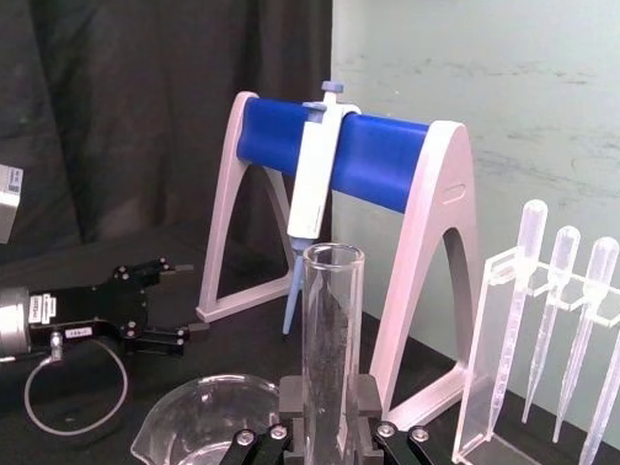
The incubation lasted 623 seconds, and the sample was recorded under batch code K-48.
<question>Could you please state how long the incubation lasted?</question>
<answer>The incubation lasted 623 seconds.</answer>
<question>What's the camera depth reading for the upright test tube at (332, 309)? Answer in inches. Round it. Don't use digits.</question>
<answer>Five inches.</answer>
<question>For this image, determine the depth of the spot at (393, 199). Answer in inches. Round it. Don't use digits.</question>
<answer>Fifteen inches.</answer>
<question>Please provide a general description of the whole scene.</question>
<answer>The photo shows a laboratory-style setup on a dark surface, with a gripper holding a clear upright cylinder in the foreground. Behind it, a pipette hangs on a stand with a blue bar, while a clear rack holding plastic droppers stands on the right. A clear glass dish is near the gripper, and another robotic gripper is visible on the left.</answer>
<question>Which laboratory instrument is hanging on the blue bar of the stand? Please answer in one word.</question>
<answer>Pipette</answer>
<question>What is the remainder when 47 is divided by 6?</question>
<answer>The remainder is 5.</answer>
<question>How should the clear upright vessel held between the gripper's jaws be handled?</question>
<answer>It should be held with a gentle, steady grip and kept upright, as it may be fragile.</answer>
